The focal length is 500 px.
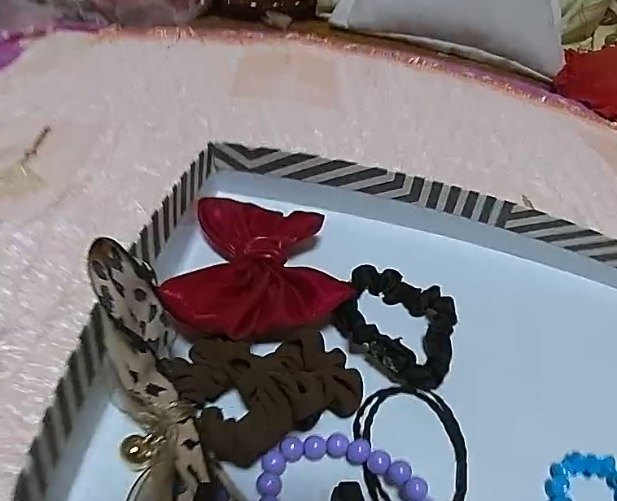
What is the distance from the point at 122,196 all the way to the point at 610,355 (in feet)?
1.023

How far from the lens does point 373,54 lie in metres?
0.558

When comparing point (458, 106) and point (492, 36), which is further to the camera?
point (492, 36)

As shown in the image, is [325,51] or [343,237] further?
[325,51]

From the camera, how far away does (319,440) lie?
181mm

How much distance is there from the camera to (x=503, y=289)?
27.1cm

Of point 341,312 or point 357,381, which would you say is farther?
point 341,312

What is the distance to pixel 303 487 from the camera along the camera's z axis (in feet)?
0.572

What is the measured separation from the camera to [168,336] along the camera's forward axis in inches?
7.38

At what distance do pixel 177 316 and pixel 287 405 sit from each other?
62 millimetres

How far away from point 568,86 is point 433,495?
721 mm

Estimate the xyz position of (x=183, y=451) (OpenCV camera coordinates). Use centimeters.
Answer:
(-4.4, 6.9, 16.1)

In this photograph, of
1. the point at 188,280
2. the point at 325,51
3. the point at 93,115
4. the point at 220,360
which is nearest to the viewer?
the point at 220,360

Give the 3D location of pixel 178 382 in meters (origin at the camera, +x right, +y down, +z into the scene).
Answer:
(-0.050, 0.050, 0.182)

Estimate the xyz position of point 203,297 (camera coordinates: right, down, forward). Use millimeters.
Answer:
(-44, 19, 208)

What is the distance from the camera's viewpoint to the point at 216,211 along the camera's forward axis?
266 millimetres

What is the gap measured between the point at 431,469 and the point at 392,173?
0.538 ft

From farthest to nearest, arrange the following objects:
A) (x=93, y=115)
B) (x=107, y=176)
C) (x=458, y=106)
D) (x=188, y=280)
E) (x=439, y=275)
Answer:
1. (x=458, y=106)
2. (x=93, y=115)
3. (x=107, y=176)
4. (x=439, y=275)
5. (x=188, y=280)

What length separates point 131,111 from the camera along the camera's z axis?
0.400 metres

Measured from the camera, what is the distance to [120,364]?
180 millimetres

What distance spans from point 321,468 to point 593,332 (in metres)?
0.185

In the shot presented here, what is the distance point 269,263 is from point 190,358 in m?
0.063

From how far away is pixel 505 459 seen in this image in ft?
0.631
